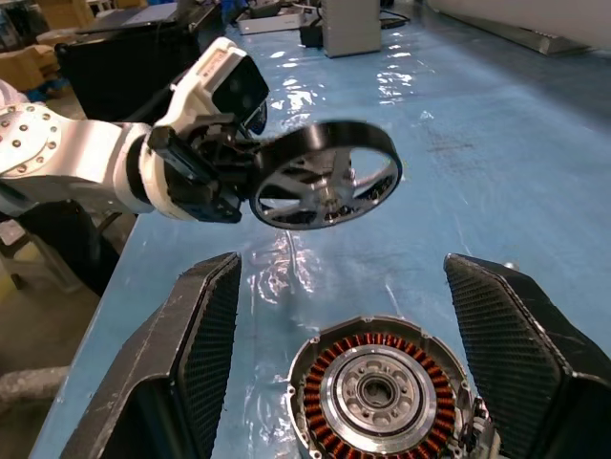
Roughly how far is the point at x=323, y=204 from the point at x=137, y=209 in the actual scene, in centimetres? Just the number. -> 13.9
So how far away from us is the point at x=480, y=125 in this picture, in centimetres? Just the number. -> 50.4
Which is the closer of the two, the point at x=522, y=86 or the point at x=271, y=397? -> point at x=271, y=397
